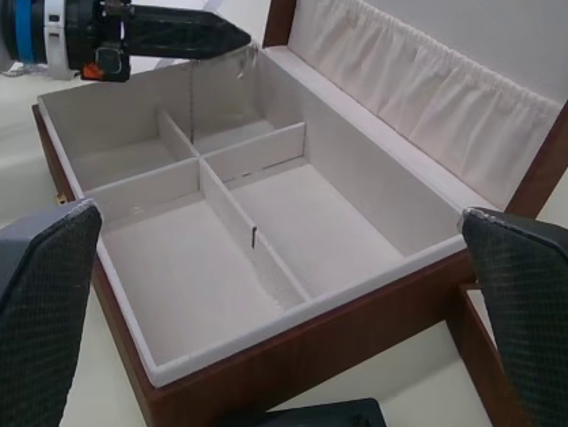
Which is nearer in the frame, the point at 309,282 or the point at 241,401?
the point at 241,401

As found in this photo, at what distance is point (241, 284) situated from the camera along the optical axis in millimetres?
285

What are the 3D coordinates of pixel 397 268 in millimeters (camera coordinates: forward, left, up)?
(233, -48, -24)

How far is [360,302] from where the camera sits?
0.749 feet

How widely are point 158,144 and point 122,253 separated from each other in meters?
0.10

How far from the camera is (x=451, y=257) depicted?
9.79 inches

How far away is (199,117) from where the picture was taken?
0.39 m

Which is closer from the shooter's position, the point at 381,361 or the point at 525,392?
the point at 525,392

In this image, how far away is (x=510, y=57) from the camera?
24.7 centimetres

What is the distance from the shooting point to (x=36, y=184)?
0.34 m

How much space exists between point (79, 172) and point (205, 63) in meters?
0.12

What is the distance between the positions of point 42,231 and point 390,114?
26.9 centimetres

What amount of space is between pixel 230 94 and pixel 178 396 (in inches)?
9.73

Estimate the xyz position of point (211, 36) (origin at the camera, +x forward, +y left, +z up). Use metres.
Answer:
(0.301, 0.043, 0.103)

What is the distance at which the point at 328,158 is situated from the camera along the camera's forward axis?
0.35 m

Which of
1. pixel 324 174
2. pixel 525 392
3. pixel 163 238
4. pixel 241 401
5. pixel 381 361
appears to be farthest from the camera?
pixel 324 174

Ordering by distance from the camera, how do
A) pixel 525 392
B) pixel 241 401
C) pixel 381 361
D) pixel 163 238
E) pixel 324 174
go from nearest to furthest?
pixel 525 392
pixel 241 401
pixel 381 361
pixel 163 238
pixel 324 174

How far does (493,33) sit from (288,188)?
0.15 meters

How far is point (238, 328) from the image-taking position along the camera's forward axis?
0.870 ft

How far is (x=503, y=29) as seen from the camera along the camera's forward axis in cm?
24.7

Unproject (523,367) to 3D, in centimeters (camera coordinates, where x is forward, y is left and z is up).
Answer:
(8.7, -3.7, -2.4)

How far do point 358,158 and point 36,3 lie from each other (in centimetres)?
20.3

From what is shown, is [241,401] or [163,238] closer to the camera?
[241,401]
